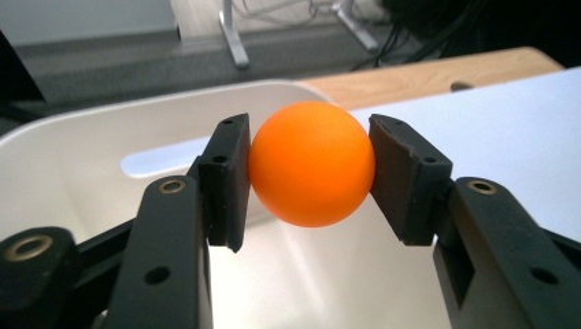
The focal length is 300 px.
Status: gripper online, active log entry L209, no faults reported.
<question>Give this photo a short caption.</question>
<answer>Gripper holding an orange ball</answer>
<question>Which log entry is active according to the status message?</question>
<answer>L209</answer>
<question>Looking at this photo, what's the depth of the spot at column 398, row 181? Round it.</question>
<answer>9 centimetres</answer>
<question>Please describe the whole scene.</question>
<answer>A black two-fingered gripper is holding a plain orange ball above a white, tub-like container. A light wooden surface with something white on it is to the right. Behind it are a grey floor, metal legs and some cables.</answer>
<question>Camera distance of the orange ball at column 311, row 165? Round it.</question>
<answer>9 centimetres</answer>
